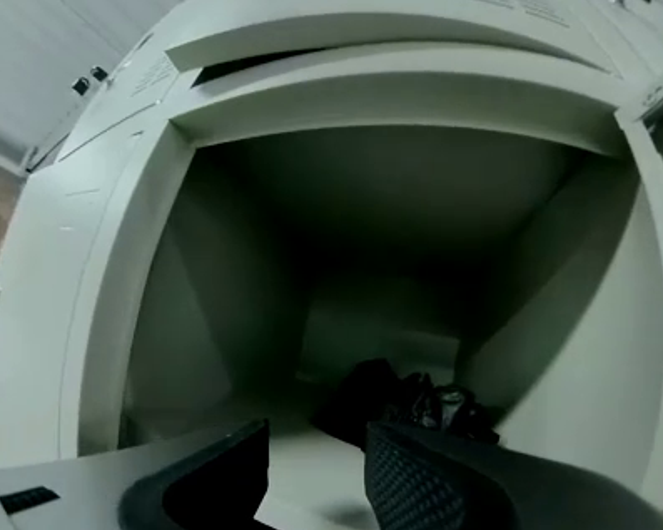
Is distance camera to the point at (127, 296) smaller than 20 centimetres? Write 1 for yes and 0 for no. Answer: 1
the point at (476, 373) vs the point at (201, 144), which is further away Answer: The point at (476, 373) is more distant.
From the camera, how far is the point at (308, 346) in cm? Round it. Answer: Roughly 43 centimetres from the viewpoint.
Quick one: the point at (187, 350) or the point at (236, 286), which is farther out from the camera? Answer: The point at (236, 286) lies farther out.
